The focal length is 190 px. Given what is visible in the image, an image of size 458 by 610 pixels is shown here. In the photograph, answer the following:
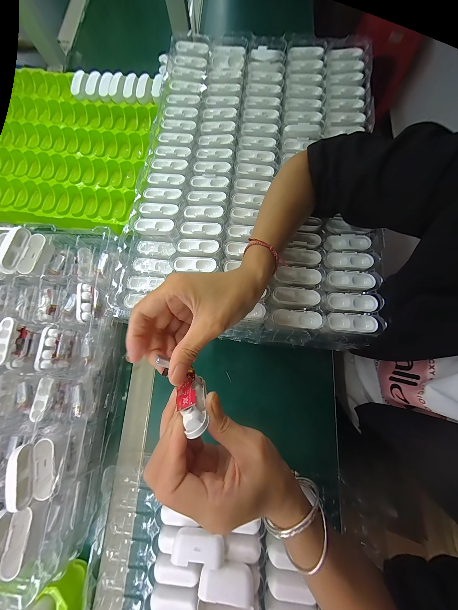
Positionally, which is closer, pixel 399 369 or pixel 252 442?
pixel 252 442

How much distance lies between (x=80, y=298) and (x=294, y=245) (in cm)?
33.5

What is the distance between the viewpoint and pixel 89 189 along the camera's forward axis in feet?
1.30

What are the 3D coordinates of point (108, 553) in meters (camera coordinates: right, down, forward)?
(-0.172, 0.355, 0.278)

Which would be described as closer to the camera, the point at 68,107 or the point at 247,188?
the point at 247,188

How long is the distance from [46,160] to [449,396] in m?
0.76

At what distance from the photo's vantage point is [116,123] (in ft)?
1.53

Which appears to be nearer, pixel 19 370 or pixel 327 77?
pixel 19 370

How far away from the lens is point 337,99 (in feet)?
1.18

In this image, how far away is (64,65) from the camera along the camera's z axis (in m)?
0.50

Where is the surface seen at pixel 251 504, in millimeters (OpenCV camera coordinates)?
(16, 142, 139)

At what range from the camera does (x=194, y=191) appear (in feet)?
1.09

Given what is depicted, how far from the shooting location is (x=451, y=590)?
6.82 inches

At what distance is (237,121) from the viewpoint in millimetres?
360

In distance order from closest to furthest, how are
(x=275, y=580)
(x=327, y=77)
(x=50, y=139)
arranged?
(x=275, y=580) → (x=327, y=77) → (x=50, y=139)

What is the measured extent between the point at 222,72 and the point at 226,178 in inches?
9.85

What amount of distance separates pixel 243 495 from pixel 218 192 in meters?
0.38

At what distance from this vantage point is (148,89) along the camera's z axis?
44.6 cm

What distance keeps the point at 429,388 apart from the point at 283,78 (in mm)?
556

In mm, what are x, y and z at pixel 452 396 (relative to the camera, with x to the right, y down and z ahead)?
(206, 85, 180)

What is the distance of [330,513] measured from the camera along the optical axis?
0.27 metres

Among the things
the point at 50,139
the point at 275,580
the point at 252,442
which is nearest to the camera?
the point at 252,442

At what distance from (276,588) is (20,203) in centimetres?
78.1
